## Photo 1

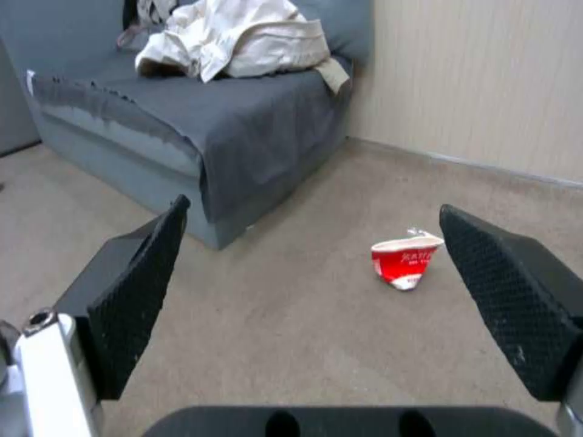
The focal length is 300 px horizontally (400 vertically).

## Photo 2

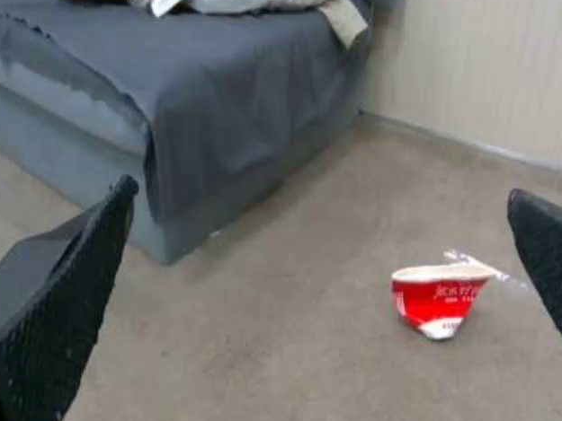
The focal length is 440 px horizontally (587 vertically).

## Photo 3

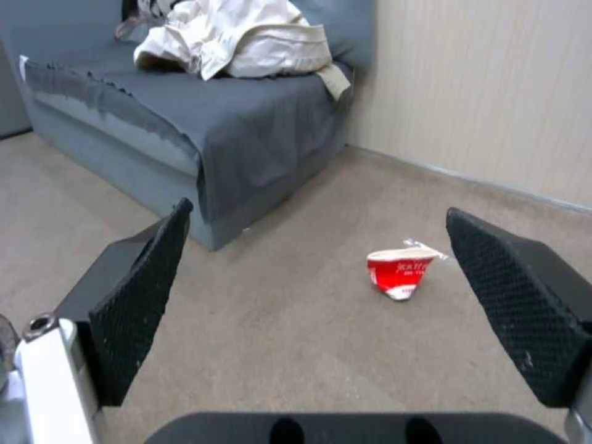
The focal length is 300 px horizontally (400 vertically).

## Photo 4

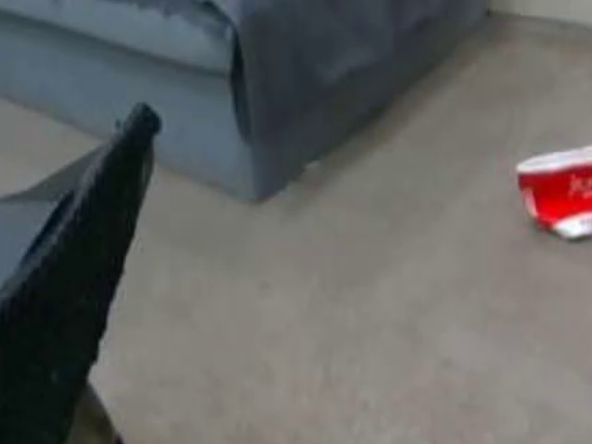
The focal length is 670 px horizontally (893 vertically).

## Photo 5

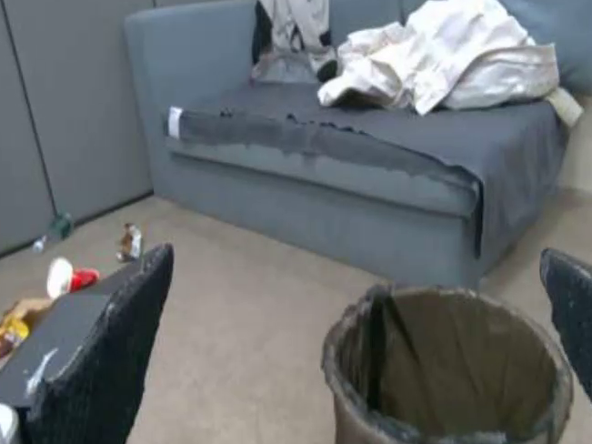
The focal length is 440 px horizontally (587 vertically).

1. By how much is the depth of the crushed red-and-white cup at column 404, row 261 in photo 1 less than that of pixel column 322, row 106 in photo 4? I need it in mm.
435 millimeters.
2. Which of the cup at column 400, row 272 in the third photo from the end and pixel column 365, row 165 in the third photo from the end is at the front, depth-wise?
The cup at column 400, row 272 in the third photo from the end.
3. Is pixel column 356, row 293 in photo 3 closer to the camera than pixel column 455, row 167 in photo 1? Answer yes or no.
Yes.
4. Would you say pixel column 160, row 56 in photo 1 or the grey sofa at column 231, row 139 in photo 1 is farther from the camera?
Pixel column 160, row 56 in photo 1.
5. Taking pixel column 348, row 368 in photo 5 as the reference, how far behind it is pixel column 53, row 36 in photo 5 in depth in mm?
1140 millimeters.
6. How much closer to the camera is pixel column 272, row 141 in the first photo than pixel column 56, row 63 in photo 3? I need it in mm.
261 millimeters.
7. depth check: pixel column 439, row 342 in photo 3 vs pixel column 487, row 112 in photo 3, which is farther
Pixel column 487, row 112 in photo 3.
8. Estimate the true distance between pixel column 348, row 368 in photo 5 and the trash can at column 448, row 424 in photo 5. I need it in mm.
179 millimeters.
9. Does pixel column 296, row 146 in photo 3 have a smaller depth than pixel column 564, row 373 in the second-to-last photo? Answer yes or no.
No.
